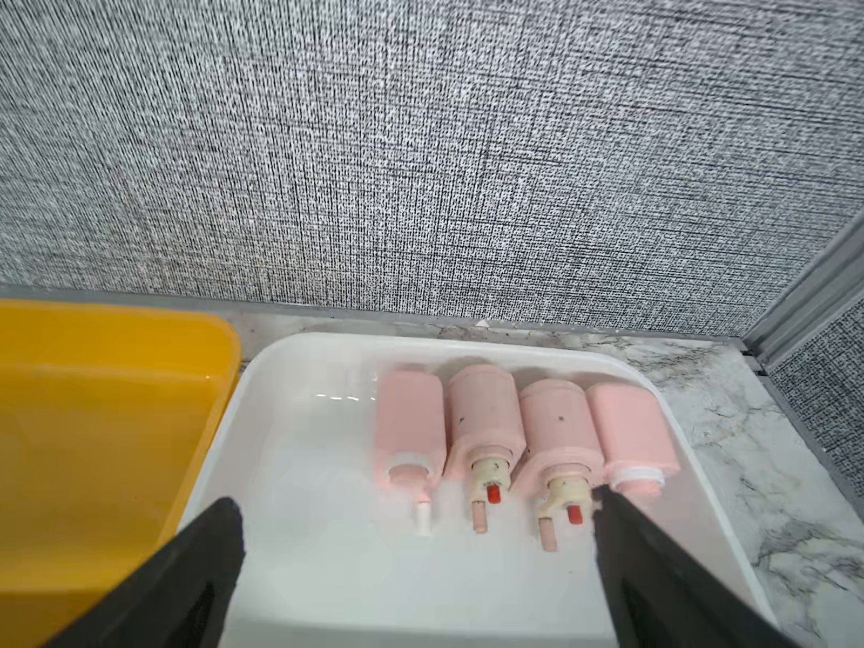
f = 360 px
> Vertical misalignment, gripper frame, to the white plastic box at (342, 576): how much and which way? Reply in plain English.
In the wrist view, the vertical jog that puts the tool tip in line with the white plastic box at (342, 576) is 19.2 centimeters down.
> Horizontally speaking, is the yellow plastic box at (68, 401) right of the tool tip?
No.
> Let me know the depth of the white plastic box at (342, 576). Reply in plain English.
In camera coordinates, the white plastic box at (342, 576) has a depth of 26.6 centimeters.
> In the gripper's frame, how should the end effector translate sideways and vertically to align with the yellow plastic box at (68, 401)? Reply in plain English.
The sideways and vertical offset from the gripper's axis to the yellow plastic box at (68, 401) is 32.7 centimeters left and 13.0 centimeters down.
